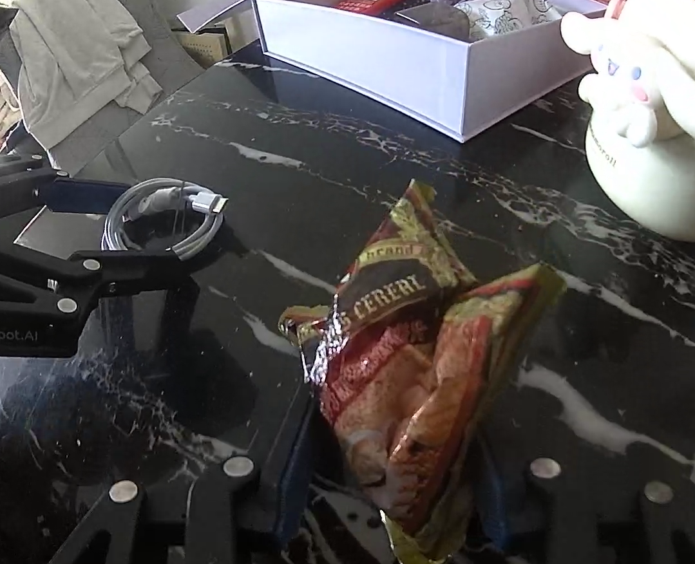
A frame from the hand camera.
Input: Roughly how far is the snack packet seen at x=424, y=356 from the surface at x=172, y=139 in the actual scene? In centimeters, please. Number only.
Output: 24.9
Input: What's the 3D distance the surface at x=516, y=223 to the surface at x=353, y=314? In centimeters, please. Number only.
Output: 11.4
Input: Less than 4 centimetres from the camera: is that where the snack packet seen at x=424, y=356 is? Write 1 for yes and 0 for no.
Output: 0
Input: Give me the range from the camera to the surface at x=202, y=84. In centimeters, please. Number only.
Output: 30.4
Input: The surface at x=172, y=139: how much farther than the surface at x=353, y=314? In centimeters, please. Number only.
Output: 15.7
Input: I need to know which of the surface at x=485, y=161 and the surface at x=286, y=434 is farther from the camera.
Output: surface at x=485, y=161
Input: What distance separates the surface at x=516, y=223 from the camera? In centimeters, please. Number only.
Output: 17.3
